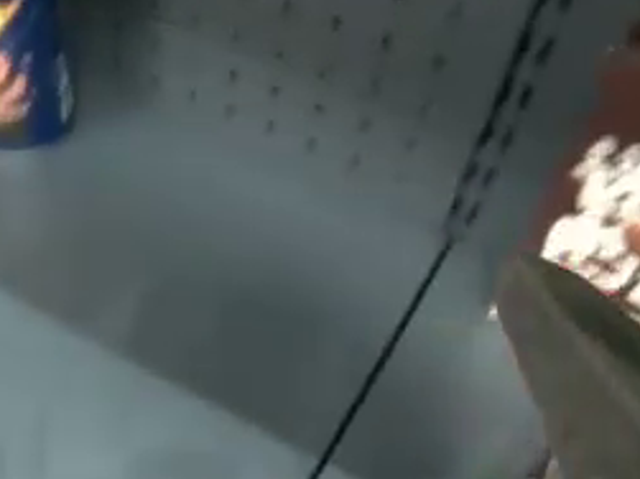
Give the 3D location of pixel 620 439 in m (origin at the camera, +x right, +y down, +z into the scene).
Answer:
(0.033, 0.023, 0.101)

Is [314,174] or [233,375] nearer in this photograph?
[233,375]

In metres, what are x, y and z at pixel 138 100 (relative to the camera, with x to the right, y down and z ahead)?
(-0.105, -0.081, 0.477)

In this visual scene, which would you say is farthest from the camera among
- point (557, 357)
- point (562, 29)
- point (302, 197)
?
point (302, 197)

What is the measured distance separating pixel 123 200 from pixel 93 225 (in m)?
0.023

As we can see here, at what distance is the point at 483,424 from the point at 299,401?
0.077 metres

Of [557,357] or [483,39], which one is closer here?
[557,357]

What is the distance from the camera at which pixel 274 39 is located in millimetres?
416

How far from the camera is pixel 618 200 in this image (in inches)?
13.48

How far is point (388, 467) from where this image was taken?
350 mm

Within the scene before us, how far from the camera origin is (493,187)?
16.39 inches

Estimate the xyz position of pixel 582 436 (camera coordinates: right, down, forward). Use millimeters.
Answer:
(31, 24, 109)

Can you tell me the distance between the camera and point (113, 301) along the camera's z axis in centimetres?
38.4

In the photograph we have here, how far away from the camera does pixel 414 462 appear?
13.89 inches

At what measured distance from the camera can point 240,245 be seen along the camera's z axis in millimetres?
420

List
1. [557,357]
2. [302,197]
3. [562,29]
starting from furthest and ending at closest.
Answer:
1. [302,197]
2. [562,29]
3. [557,357]

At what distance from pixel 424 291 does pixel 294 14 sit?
0.477ft

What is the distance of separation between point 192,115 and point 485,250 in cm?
17.1

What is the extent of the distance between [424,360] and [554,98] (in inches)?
4.85

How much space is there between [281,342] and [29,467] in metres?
0.127

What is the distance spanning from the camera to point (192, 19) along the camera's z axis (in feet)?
1.406

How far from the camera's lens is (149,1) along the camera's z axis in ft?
1.419

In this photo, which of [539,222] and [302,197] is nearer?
[539,222]
